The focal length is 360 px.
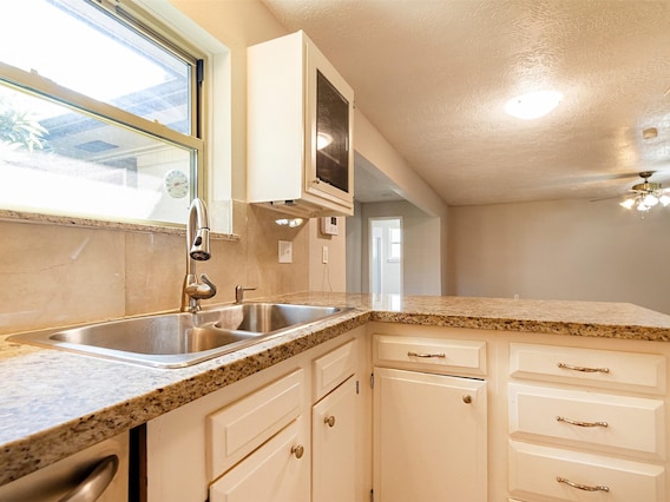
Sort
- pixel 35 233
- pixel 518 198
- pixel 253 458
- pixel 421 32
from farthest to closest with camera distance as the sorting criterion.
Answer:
1. pixel 518 198
2. pixel 421 32
3. pixel 35 233
4. pixel 253 458

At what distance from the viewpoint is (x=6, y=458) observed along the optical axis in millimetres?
331

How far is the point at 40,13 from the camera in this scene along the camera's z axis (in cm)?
105

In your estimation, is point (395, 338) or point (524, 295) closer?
point (395, 338)

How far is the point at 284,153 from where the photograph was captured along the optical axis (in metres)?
1.46

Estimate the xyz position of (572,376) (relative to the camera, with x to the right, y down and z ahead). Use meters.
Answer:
(0.74, 0.39, 1.11)

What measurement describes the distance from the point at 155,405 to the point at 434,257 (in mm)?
5785

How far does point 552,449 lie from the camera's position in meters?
1.13

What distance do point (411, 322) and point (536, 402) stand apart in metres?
0.46

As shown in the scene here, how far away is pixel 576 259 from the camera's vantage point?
6252mm

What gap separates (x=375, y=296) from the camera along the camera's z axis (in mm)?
1852

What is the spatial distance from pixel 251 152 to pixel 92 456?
1297mm

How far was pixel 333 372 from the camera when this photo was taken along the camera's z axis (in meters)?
1.08

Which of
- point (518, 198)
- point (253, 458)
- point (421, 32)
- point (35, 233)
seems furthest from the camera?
point (518, 198)

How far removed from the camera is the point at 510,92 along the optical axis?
248 centimetres

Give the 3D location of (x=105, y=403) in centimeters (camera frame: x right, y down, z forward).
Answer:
(-28, 19, 44)

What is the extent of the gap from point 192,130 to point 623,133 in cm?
361

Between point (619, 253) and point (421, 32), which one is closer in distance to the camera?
point (421, 32)

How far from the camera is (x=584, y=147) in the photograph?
3568mm

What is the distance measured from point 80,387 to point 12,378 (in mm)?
128

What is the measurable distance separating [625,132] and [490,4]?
2.38 m

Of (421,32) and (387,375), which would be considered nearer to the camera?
(387,375)

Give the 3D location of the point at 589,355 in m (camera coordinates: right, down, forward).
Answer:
(0.78, 0.32, 1.10)
